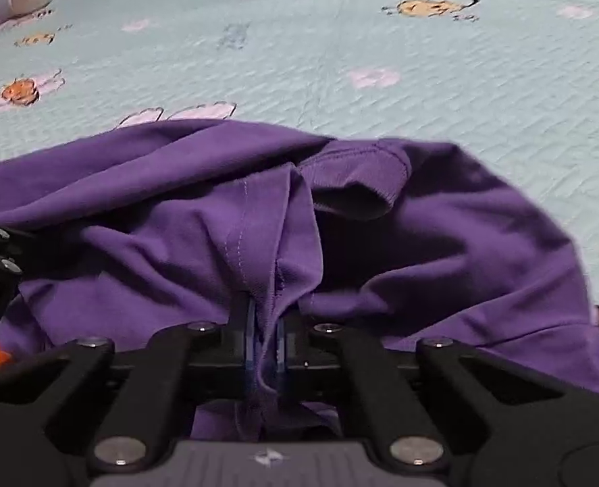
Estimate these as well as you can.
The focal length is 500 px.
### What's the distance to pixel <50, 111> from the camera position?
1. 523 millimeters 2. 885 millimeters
1

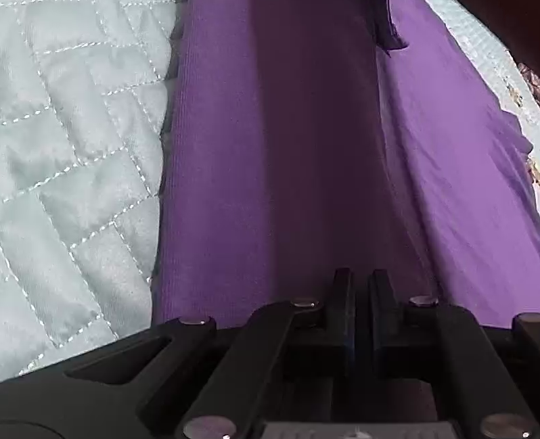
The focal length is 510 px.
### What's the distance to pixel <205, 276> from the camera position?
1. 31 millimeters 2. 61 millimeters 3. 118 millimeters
3

